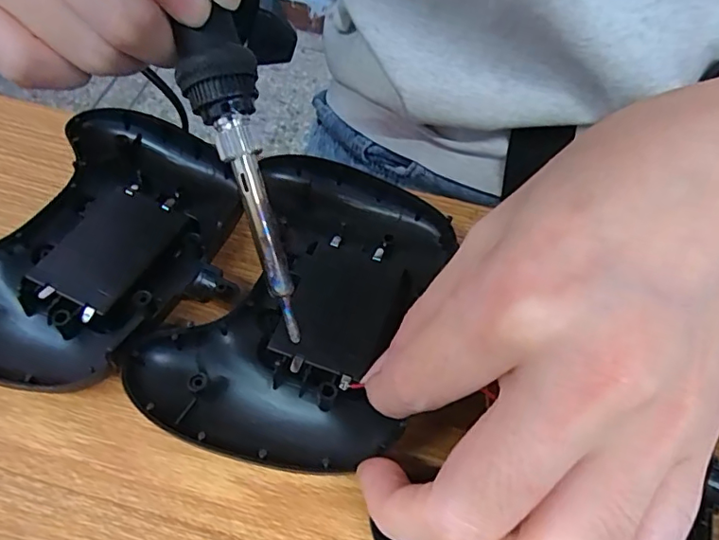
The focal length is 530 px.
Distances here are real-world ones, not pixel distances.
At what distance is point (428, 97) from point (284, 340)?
16.5cm

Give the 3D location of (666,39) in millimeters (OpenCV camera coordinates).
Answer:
(128, -96, 225)

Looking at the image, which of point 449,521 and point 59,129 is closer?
point 449,521

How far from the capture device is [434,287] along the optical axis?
0.154m

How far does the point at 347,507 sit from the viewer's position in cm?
16.4

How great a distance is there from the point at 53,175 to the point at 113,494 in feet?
0.471

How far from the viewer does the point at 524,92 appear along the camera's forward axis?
0.262 m

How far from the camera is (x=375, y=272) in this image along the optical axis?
0.202m

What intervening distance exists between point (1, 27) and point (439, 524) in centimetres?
16.7

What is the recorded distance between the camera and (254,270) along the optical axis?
0.212 meters

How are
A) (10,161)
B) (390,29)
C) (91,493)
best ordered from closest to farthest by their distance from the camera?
(91,493), (10,161), (390,29)

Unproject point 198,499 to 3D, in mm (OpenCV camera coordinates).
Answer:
(-50, 70, 160)

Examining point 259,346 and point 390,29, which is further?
point 390,29

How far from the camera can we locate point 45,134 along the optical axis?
0.242 metres

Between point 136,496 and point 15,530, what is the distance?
0.034 meters

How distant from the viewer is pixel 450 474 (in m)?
0.114

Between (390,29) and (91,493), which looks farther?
(390,29)

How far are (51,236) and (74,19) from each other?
0.091 m

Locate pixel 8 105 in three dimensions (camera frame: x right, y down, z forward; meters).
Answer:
(-0.172, -0.080, 0.253)

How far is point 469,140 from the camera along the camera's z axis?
0.982 ft

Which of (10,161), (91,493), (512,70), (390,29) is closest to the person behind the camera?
(91,493)

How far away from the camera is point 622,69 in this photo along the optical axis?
0.744ft

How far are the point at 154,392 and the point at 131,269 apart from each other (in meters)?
0.049
